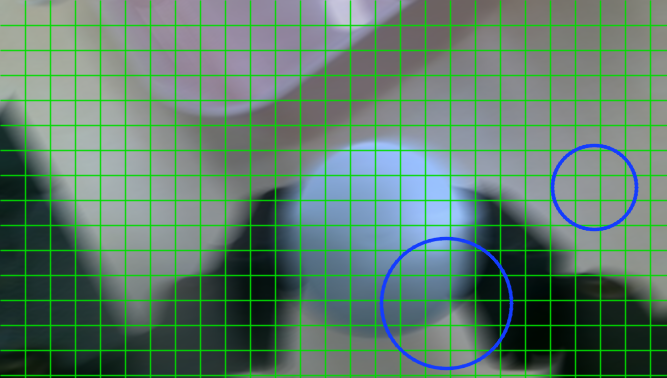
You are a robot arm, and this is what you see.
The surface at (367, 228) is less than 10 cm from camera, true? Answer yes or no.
Yes

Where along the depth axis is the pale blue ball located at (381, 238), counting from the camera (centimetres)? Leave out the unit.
8.2

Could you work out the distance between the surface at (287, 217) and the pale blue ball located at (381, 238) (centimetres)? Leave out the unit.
2.0

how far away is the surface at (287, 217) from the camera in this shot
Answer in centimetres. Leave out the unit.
8.8

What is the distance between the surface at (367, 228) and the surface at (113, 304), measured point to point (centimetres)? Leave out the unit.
30.6

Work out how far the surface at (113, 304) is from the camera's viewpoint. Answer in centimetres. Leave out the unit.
31.7

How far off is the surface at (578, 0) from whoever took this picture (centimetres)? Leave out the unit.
23.3

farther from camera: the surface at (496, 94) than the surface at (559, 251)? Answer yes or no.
Yes

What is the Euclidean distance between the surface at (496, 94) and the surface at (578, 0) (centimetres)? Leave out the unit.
6.9

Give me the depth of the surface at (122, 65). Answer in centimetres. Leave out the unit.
25.3

